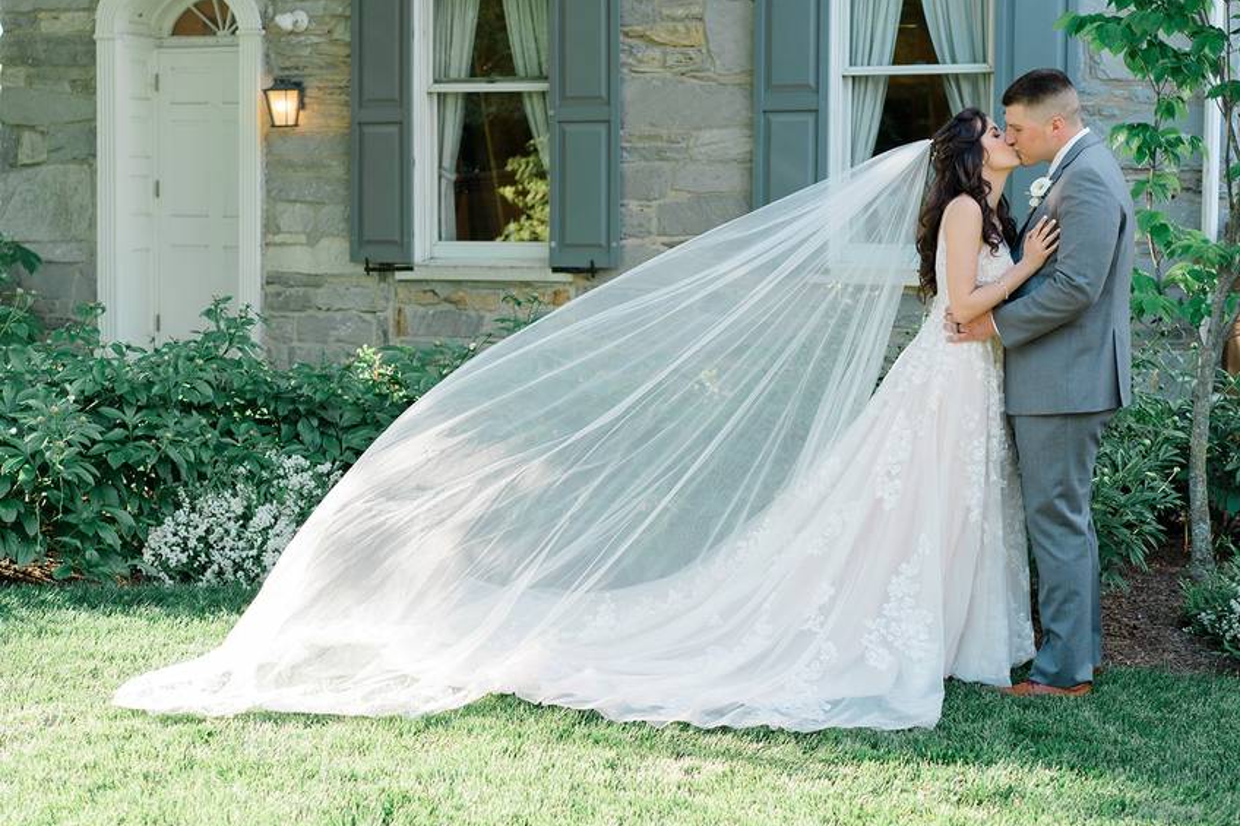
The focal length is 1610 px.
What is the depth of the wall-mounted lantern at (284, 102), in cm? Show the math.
Edge pixels: (284, 77), (284, 128)
Real span ≈ 29.4 cm
Span in the image = 128 - 77 = 51 px
Distance = focal length · real span / span in the image = 1610 · 29.4 / 51 = 928.1 cm
